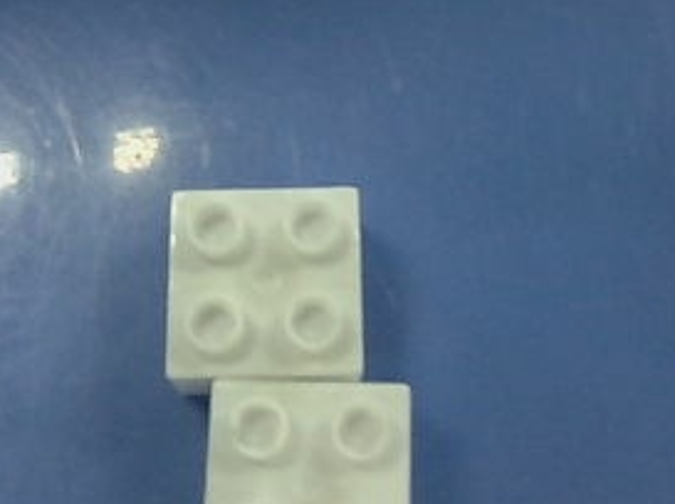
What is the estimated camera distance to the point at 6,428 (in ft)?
0.662

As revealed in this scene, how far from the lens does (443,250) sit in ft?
0.692

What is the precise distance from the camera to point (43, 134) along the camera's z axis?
21.5cm

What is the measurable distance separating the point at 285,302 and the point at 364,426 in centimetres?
2.3

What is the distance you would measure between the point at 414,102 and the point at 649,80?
1.82 inches

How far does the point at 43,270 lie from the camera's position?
209 millimetres

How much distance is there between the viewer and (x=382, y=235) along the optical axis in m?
0.211

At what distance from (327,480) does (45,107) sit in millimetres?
91

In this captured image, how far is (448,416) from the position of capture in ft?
0.668

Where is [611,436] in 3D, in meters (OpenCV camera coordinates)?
(0.048, 0.032, 0.203)

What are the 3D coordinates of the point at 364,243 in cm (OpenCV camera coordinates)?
(0.5, -0.2, 21.1)

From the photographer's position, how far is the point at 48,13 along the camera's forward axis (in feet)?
0.727

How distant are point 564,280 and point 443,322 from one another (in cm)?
2.4

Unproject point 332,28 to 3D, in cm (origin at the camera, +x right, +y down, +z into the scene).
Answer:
(-0.1, -4.4, 22.2)

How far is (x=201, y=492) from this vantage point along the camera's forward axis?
20.0cm

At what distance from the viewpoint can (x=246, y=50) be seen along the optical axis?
220 mm

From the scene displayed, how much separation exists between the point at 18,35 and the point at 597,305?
12.1 centimetres

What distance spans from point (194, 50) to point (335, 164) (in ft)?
0.118
